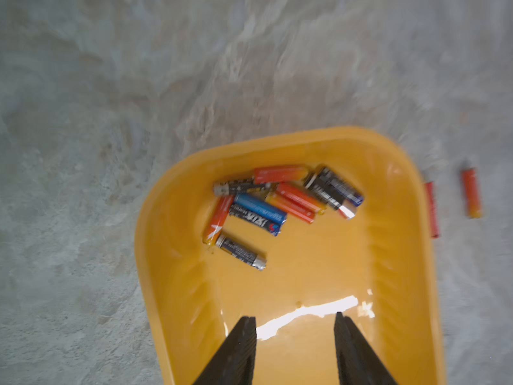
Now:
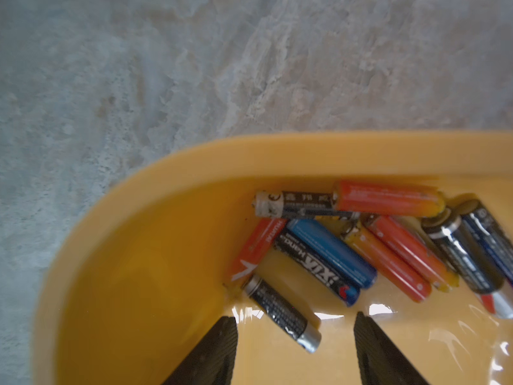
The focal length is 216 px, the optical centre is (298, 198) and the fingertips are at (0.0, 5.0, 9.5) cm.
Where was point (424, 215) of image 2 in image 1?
[300, 178]
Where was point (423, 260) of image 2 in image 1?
[306, 200]
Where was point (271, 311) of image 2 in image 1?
[234, 252]
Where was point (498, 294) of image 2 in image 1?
[343, 206]
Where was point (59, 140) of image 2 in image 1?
[72, 174]
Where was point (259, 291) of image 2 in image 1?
[225, 242]
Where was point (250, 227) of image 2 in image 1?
[213, 204]
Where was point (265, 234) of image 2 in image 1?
[222, 206]
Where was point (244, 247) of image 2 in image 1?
[212, 216]
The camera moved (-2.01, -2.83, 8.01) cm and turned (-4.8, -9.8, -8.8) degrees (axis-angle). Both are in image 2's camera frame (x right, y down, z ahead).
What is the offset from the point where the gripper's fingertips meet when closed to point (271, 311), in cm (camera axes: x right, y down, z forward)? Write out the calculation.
In image 1: (234, 252)
Lens distortion: small
Without the rotation = (234, 252) rotated by (4.8, 9.8, 8.8) degrees = (267, 224)
Shift in y = 224 - 311 = -87 px
Pixels from centre = 224 - 198 = 26 px
Depth = (focal length * move down - pixels from centre * move ahead) / shift = (216 * (-2.83) - 26 * 8.01) / (-87) = (-611.28 - 208.26) / (-87) = -819.54 / (-87) = 9.4 cm
Right of the camera ≈ -1.2 cm
Down from the camera ≈ 4.6 cm
Offset = (right, down, depth) - fingertips = (-1.2, 4.6, 9.4) - (0.0, 5.0, 9.5) = (-1.2, -0.4, -0.1) cm
If I closed now, would that point be between the fingertips? yes
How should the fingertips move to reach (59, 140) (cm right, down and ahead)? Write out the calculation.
In image 1: (72, 174)
Lens distortion: small
Without the rotation = (72, 174) rotated by (4.8, 9.8, 8.8) degrees = (142, 133)
Shift in x = 142 - 59 = 83 px
Pixels from centre = 142 - 298 = -156 px
Depth = (focal length * move right - pixels from centre * move ahead) / shift = (216 * (-2.01) - (-156) * 8.01) / 83 = (-434.16 - (-1249.56)) / 83 = 815.4 / 83 = 9.8 cm
Right of the camera = (x - centre x) * depth / focal length = (59 - 298) * 9.8 / 216 = -10.8 cm
Down from the camera = (y - centre y) * depth / focal length = (140 - 198) * 9.8 / 216 = -2.6 cm
Offset = (right, down, depth) - fingertips = (-10.8, -2.6, 9.8) - (0.0, 5.0, 9.5) = (-10.8, -7.6, 0.3) cm
If I closed now, would that point be between the fingertips? no
